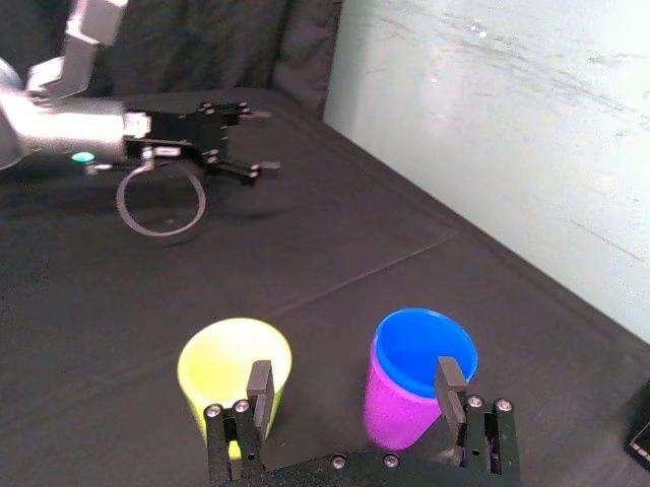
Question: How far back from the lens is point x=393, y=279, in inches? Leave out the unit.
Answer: 17.4

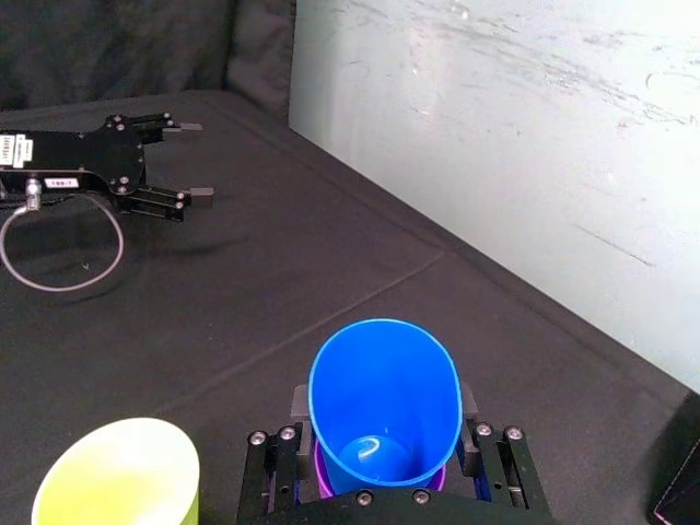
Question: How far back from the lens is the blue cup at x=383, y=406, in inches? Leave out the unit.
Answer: 7.7

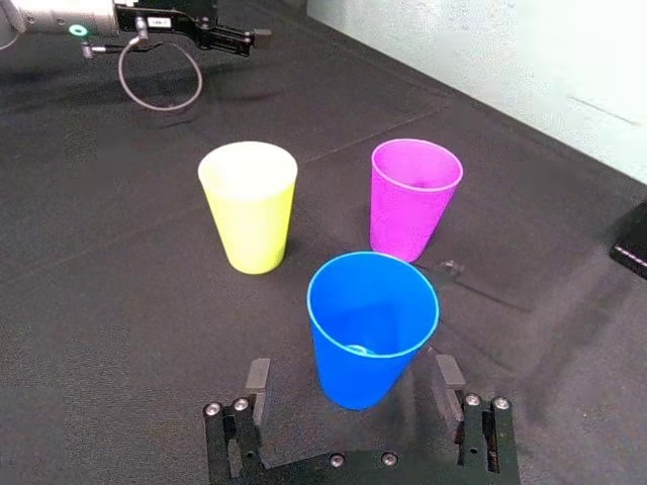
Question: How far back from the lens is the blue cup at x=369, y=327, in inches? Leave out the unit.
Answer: 10.0

